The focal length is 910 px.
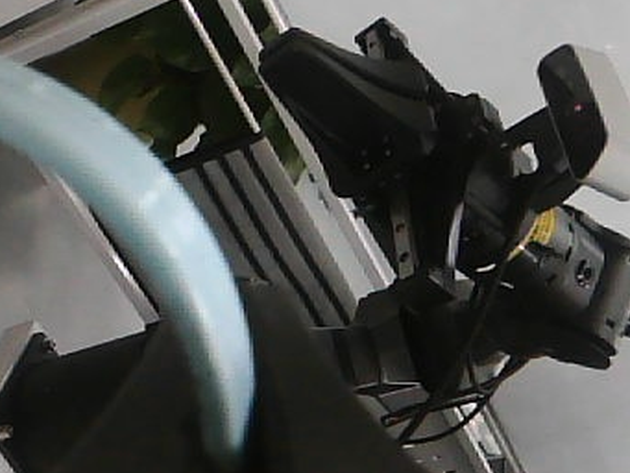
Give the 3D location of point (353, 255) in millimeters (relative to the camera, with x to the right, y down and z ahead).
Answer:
(55, 27, 1337)

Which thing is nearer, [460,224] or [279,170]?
[460,224]

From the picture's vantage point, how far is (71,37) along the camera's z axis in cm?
112.9

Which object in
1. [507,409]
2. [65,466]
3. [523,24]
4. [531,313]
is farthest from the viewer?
[507,409]

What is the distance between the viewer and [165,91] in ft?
6.038

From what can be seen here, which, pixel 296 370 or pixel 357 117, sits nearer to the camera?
pixel 296 370

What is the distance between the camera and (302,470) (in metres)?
0.079

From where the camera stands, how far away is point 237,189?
125.1 centimetres

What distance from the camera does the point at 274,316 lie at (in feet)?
0.353

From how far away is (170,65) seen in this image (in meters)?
1.845

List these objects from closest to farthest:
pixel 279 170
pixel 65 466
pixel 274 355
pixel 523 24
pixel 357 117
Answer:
1. pixel 65 466
2. pixel 274 355
3. pixel 357 117
4. pixel 523 24
5. pixel 279 170

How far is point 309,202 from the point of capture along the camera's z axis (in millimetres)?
1291

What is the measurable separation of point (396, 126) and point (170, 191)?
316mm

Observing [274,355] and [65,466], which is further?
[274,355]

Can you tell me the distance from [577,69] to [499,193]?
6.7 centimetres

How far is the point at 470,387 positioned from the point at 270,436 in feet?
1.514

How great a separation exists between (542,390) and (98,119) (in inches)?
55.32

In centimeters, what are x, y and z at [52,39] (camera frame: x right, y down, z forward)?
(-33.9, -25.3, 113.6)

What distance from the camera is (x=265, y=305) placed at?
0.111m

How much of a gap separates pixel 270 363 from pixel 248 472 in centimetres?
1.1

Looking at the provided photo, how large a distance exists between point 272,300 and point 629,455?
1.481 m

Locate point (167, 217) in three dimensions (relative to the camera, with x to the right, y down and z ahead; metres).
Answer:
(-0.014, -0.002, 0.085)

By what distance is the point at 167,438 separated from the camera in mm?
82
